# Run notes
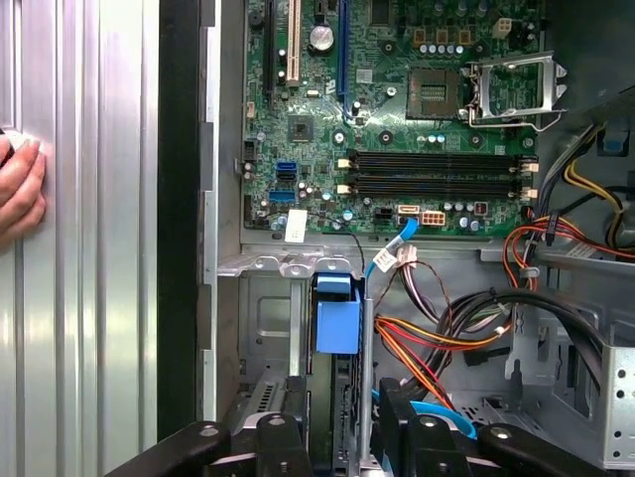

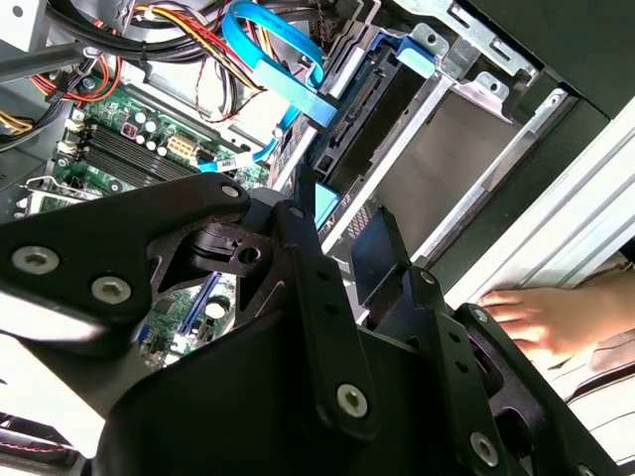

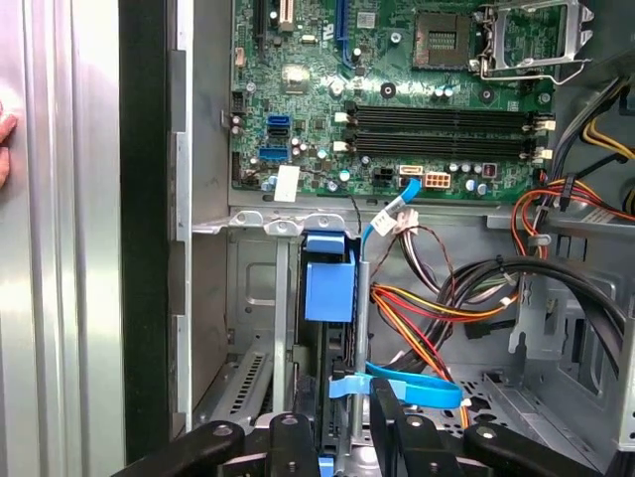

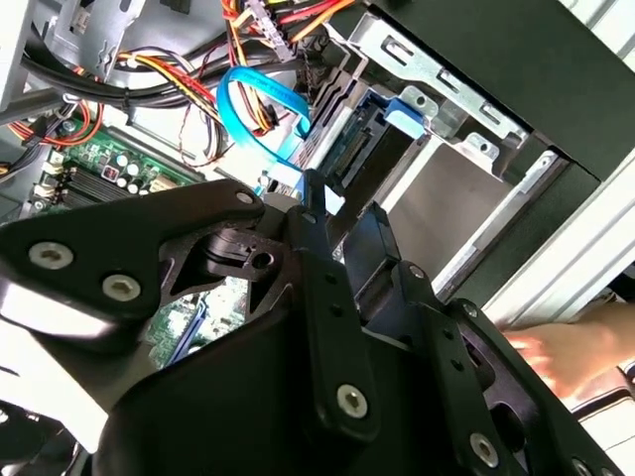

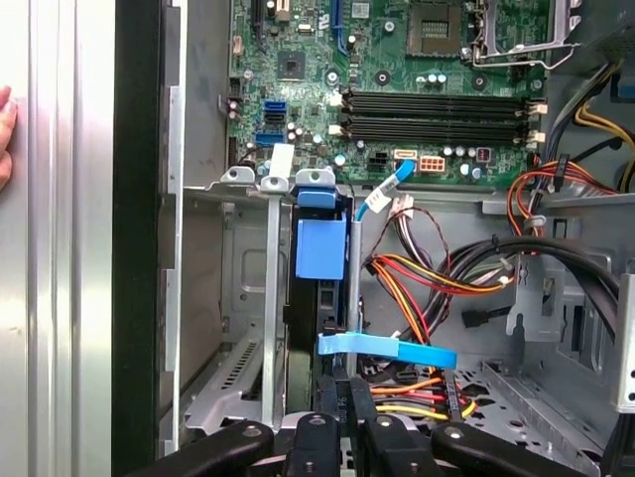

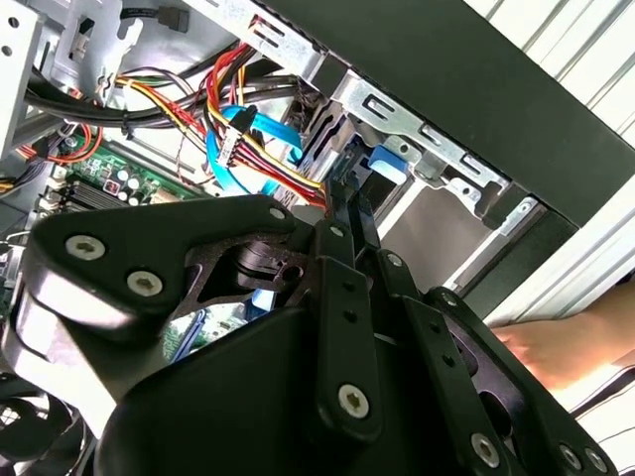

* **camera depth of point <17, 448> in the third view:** 36cm
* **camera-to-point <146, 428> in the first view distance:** 37cm
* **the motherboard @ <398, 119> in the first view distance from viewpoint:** 33cm
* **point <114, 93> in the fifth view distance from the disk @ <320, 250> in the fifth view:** 10cm
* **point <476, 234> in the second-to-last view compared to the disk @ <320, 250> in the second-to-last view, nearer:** The disk @ <320, 250> in the second-to-last view
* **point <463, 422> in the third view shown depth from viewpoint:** 24cm
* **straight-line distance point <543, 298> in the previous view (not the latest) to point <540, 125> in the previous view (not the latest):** 14cm
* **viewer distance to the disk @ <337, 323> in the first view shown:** 20cm
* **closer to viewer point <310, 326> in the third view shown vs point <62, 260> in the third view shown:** Point <310, 326> in the third view shown
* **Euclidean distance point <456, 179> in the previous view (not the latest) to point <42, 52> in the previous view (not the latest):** 36cm
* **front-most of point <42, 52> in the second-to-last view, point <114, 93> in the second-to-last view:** Point <114, 93> in the second-to-last view
